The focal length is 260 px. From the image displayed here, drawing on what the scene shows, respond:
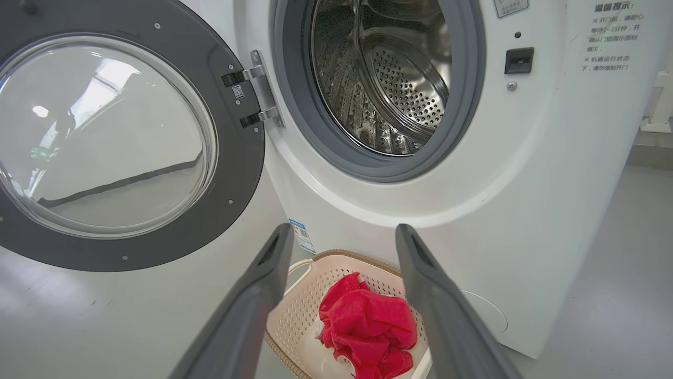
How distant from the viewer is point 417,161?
1.288 feet

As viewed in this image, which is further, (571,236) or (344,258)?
(344,258)

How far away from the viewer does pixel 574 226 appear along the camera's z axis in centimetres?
28.2

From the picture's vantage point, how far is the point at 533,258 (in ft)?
1.098

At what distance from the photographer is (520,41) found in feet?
0.799

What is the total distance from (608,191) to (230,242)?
102.5 centimetres

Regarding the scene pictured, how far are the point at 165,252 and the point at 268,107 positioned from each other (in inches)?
14.54

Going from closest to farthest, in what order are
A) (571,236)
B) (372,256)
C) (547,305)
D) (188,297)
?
(571,236), (547,305), (372,256), (188,297)

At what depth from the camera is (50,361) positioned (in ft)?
2.282

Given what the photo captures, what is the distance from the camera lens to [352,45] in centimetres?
72.6

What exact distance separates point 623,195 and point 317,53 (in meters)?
0.958

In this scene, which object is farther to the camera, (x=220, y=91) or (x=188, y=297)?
(x=188, y=297)

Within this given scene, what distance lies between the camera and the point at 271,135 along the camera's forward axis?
1.952ft

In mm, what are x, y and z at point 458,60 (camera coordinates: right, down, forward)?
(137, -166, 283)

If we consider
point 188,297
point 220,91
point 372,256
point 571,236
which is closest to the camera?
point 571,236

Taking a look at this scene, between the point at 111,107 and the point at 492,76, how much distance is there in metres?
0.530

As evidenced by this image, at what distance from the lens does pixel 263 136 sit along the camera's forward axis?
22.19 inches

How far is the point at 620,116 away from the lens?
0.691ft

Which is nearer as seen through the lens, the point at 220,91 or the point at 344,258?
the point at 220,91

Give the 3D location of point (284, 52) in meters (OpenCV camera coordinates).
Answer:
(-0.090, -0.281, 0.460)

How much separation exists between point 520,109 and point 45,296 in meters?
1.562

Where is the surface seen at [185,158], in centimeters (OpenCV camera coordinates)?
(-27.5, -9.6, 48.0)

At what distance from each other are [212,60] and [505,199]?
1.695 feet
